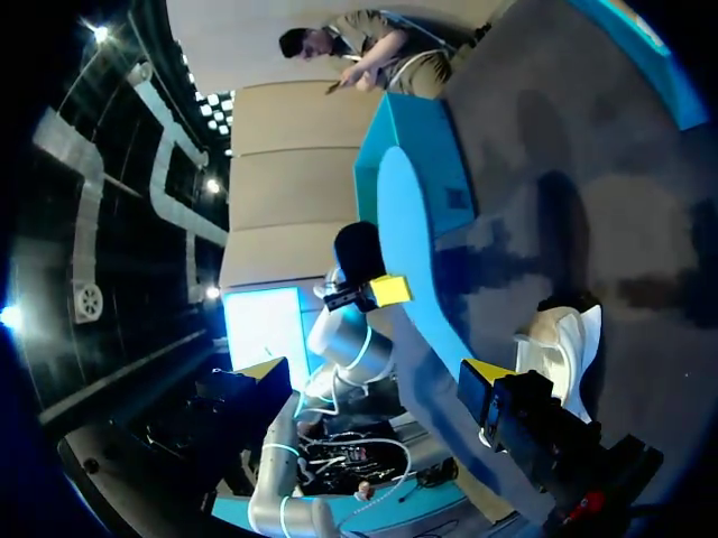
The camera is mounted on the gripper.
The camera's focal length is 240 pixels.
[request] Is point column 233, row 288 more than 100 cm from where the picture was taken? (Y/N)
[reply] Y
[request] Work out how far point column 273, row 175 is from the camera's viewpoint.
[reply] Its depth is about 207.0 cm.
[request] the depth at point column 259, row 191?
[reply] Estimated at 205.3 cm.
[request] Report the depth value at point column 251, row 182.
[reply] That's 201.9 cm.
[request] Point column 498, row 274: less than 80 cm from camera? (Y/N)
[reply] Y
